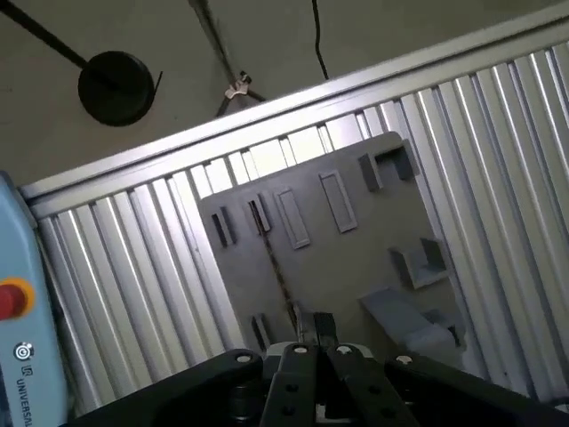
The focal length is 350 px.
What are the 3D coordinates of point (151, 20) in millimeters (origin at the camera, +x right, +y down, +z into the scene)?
(-425, -627, 1107)

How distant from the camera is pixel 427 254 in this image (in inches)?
13.29

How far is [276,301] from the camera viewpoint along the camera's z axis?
13.35 inches

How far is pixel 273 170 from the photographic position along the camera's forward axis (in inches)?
13.53

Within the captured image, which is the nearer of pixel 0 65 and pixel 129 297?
pixel 129 297

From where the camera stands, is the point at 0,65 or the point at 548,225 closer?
the point at 548,225

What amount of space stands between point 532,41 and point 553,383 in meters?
0.343

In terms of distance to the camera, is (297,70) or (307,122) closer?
(307,122)

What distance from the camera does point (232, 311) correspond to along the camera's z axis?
1.137ft

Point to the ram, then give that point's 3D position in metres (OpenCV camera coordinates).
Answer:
[276,267], at (-0.009, 0.048, 0.337)

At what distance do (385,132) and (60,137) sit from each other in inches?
45.34

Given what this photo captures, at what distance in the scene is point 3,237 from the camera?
1.011 ft

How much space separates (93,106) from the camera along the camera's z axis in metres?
1.082

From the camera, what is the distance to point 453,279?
0.351 meters

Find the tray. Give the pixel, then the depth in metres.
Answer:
[356,258], 0.339 metres

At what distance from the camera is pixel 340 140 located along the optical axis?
34.3 centimetres

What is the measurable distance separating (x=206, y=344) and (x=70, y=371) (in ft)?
0.456

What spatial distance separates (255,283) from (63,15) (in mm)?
1246

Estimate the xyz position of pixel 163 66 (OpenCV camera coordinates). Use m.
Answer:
(-0.389, -0.481, 1.112)
